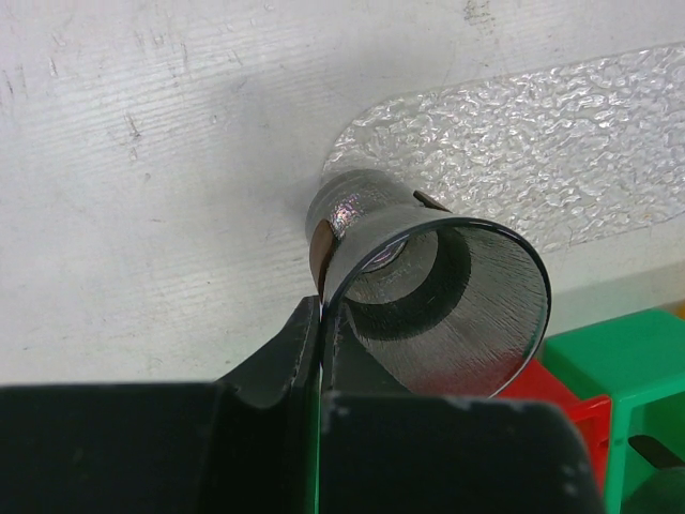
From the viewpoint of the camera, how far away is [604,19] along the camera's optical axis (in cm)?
24.4

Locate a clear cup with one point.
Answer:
(428, 311)

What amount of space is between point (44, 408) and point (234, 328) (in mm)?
238

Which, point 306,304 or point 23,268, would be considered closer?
point 306,304

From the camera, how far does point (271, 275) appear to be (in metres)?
0.257

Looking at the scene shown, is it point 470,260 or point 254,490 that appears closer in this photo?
point 254,490

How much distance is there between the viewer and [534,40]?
24.0 cm

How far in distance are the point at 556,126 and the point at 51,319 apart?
323 mm

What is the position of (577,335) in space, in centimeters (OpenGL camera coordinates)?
(17.8, -5.6, -31.4)

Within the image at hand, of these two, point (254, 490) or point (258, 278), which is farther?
point (258, 278)

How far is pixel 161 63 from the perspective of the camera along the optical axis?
0.207 m

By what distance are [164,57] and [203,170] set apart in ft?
0.189

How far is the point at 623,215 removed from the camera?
29.3cm

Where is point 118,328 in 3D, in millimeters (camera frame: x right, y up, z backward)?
(-132, -40, -249)

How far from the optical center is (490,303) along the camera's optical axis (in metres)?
0.166

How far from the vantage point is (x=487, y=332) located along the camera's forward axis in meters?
0.166

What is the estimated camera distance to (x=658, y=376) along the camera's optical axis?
253 millimetres

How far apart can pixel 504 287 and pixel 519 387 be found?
146 millimetres
